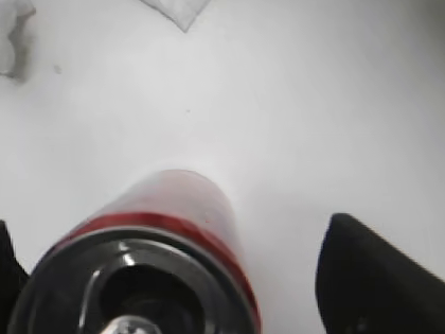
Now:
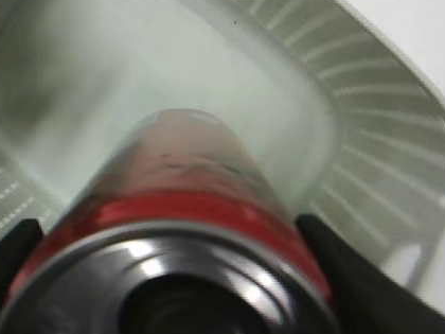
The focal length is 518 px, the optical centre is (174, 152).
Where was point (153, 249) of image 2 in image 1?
moved
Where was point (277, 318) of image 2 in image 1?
moved
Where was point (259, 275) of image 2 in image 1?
moved
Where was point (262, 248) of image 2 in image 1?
moved
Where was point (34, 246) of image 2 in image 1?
on the gripper
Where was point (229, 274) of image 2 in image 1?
moved
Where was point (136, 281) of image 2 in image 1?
moved
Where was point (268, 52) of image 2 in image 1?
out of view
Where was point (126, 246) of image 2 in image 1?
moved
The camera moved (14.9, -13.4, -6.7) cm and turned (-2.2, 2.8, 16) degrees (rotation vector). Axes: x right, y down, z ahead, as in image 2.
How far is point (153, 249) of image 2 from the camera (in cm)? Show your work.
Match in image 1: it moved, so can't triangulate
Estimated depth ≈ 7.9 cm
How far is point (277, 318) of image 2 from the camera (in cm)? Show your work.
Match in image 1: it moved, so can't triangulate
Estimated depth ≈ 7.9 cm
